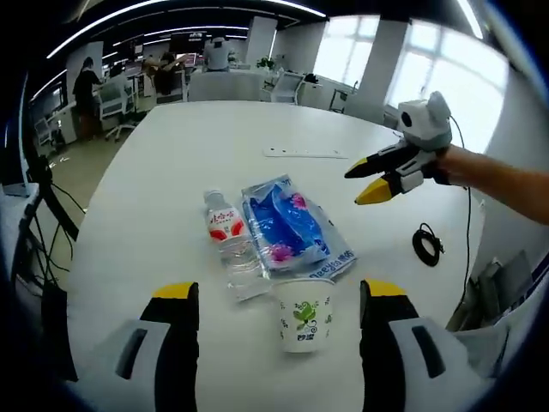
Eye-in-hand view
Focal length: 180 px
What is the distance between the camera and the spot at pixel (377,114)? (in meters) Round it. I'd estimate 1.44 m.
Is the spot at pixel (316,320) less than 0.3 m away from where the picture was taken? yep
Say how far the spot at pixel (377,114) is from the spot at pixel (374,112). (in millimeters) I get 45 mm.
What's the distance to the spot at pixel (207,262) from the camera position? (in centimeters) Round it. About 23 cm from the camera.
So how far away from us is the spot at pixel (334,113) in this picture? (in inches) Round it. It's about 41 in away.
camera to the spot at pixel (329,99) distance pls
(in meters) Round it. That's 3.11 m.
